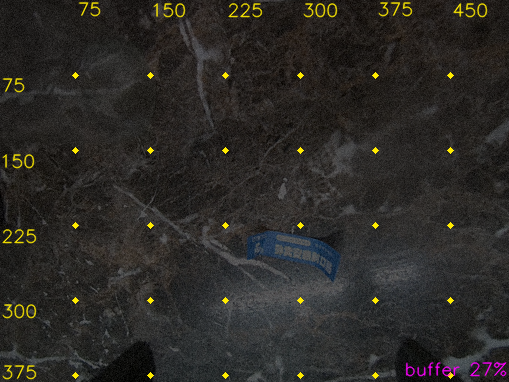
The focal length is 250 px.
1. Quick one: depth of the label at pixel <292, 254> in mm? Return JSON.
{"value_mm": 191}
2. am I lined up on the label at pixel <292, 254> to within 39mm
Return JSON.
{"value": true}
